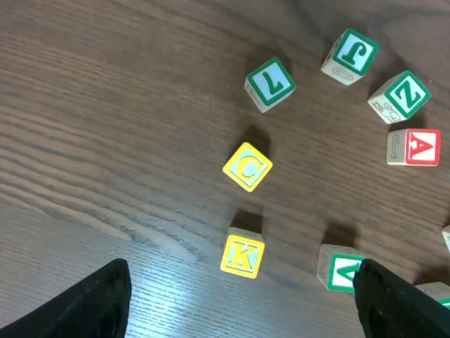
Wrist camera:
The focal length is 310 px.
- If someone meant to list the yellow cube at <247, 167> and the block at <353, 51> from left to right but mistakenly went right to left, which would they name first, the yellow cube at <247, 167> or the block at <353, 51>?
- the block
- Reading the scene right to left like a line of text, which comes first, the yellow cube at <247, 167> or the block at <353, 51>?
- the block
